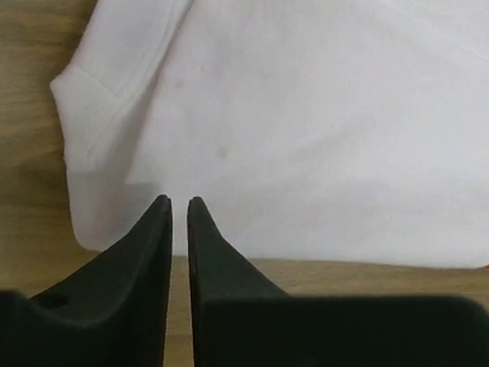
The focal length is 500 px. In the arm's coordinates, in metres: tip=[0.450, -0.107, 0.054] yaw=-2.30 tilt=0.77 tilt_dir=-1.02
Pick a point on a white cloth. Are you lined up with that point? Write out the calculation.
White cloth: at (371, 89)
Going straight down, the gripper lands at: (163, 192)
Offset right in the picture ≈ 0.078 m
Offset up in the picture ≈ 0.034 m
Picture right, in the arm's axes = (cos(yaw), sin(yaw)) = (cos(-2.30), sin(-2.30)) = (-0.666, -0.746)
Picture up, in the arm's axes = (-sin(yaw), cos(yaw)) = (0.746, -0.666)
Move = offset right · picture right + offset up · picture up = 0.078 · (-0.666, -0.746) + 0.034 · (0.746, -0.666) = (-0.027, -0.081) m
Target = tip + move = (0.450, -0.107) + (-0.027, -0.081) = (0.423, -0.188) m
Length of the move = √((-0.027)² + (-0.081)²) = 0.085 m
Lined up (within 0.02 m)? 0.085 ≥ 0.02, so no
